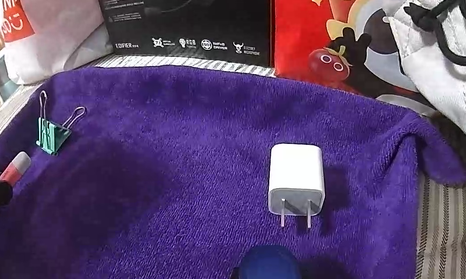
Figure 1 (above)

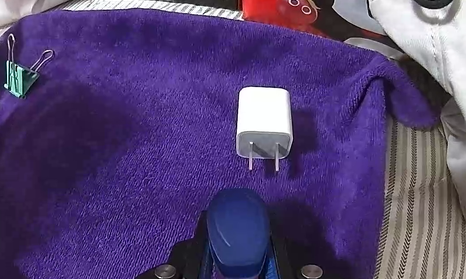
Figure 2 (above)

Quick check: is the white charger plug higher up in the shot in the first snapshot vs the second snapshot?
No

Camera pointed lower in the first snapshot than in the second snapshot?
No

